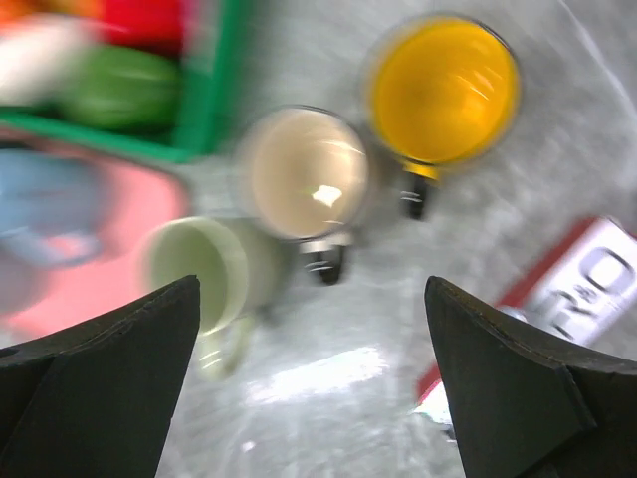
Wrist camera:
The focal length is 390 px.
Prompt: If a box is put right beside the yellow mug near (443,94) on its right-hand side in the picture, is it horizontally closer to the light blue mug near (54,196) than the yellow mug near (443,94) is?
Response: No

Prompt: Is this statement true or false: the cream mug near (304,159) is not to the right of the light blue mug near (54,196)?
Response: False

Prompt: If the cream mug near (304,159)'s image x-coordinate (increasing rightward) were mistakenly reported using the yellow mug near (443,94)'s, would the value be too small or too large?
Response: Too large

